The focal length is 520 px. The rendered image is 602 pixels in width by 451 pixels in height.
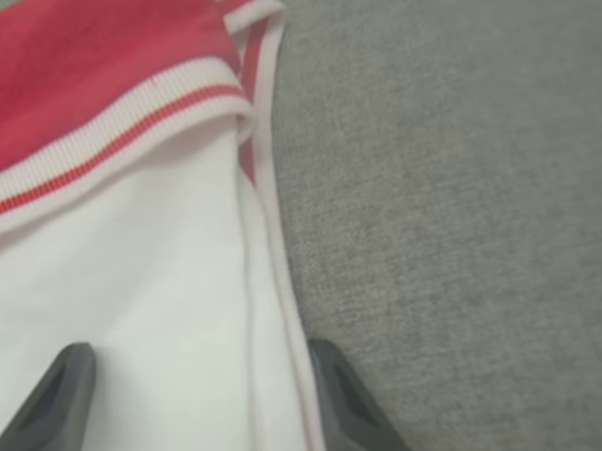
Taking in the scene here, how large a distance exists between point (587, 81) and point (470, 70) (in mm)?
21

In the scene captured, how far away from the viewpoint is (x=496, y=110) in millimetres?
114

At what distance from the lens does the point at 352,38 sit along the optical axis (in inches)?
5.08

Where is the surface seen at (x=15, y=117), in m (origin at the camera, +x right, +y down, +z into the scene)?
(-0.064, -0.025, 0.110)

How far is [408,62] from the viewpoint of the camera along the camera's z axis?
123mm

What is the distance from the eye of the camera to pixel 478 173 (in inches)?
4.34

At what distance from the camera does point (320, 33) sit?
13.3 centimetres

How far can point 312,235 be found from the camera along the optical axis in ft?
0.368

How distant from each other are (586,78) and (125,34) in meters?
0.092

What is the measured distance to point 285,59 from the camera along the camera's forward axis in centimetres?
13.3

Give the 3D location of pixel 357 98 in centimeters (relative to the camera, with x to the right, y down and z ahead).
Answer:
(1.2, -2.8, 12.3)

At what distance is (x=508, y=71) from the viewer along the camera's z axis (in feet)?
0.382

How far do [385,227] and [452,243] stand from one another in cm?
1.2

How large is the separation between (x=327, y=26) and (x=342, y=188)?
0.044m

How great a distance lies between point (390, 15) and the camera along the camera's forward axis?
129 mm

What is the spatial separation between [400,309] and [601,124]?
0.164ft

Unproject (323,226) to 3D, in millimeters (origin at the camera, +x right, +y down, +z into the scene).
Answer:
(4, 0, 113)
